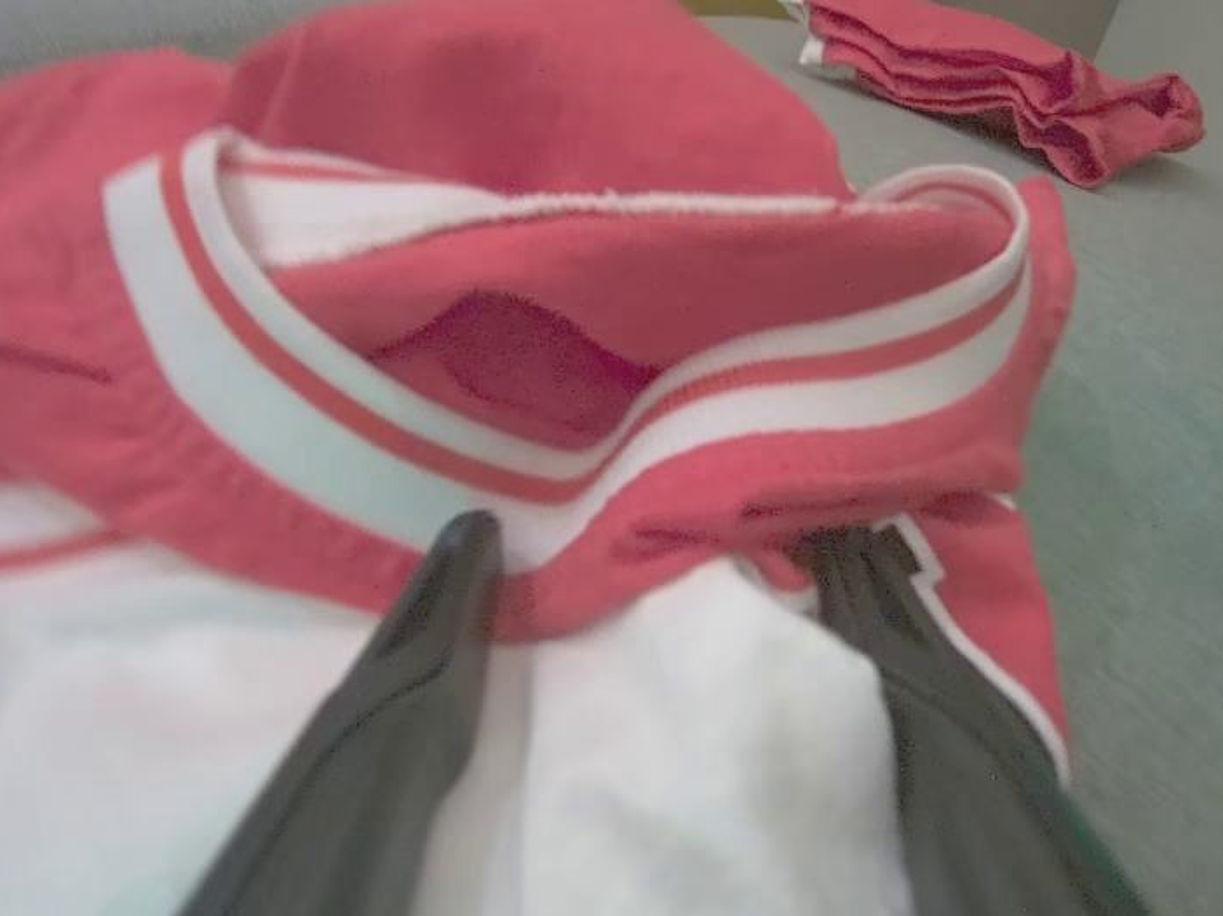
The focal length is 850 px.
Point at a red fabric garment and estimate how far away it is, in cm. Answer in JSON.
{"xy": [939, 60], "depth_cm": 37.7}
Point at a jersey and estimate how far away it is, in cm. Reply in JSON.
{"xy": [27, 425], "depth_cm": 10.3}
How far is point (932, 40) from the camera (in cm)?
37.7
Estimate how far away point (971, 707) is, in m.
0.08
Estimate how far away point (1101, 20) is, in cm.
82.2
